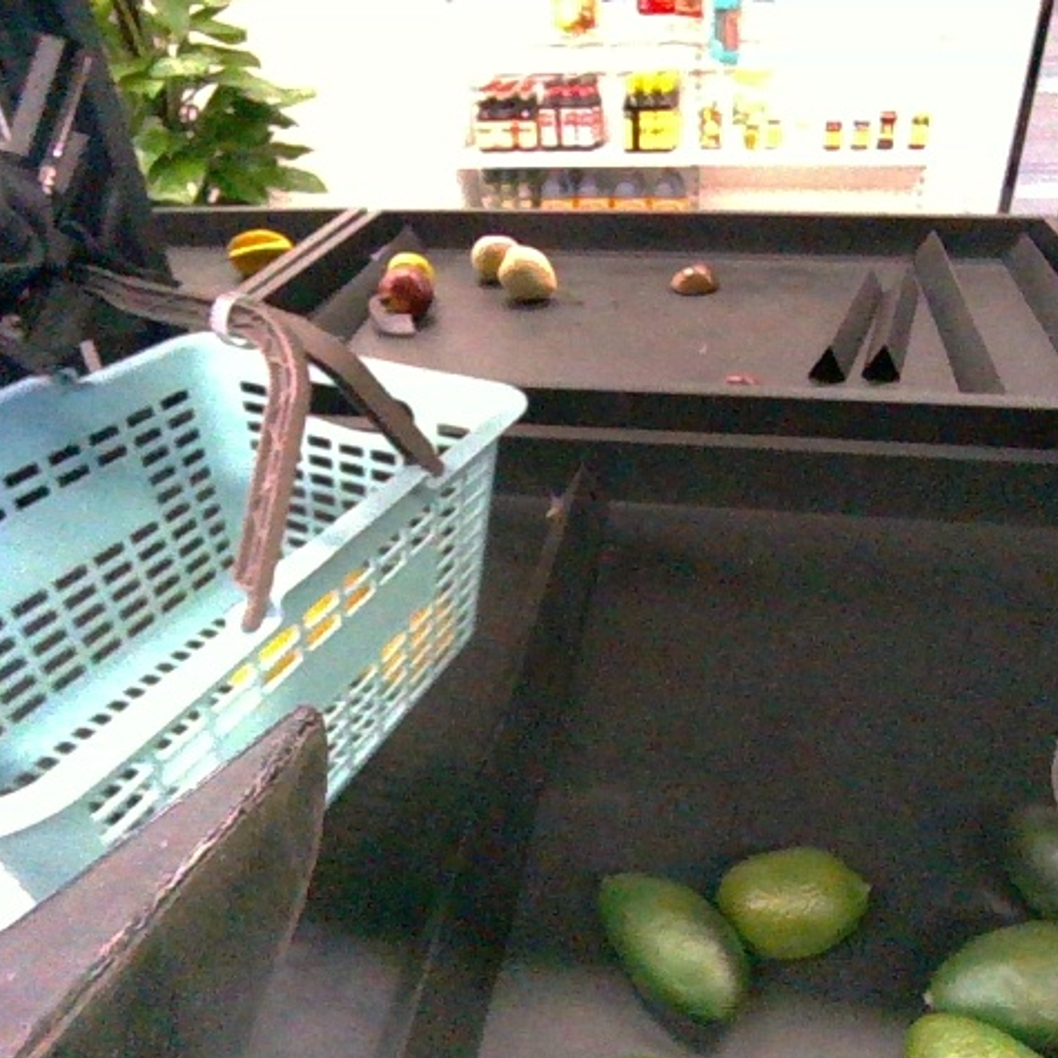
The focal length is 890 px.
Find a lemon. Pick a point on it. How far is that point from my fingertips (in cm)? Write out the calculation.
Where the fingertips would meet: pixel (686, 744), depth ≈ 10.0 cm
Lemon: pixel (791, 900), depth ≈ 47.7 cm
Ahead = object depth − fingertip depth = 47.7 − 10.0 = 37.7 cm
Right of the fingertips ≈ 8.6 cm
Down from the fingertips ≈ 17.0 cm
Straight-line distance = √(ahead² + right² + down²) = √(37.7² + 8.6² + 17.0²) = 42.2 cm
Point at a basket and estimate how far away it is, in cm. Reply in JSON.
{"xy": [85, 673], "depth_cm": 57.3}
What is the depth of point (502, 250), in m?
1.279
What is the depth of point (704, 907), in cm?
47.8
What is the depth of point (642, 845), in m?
0.558
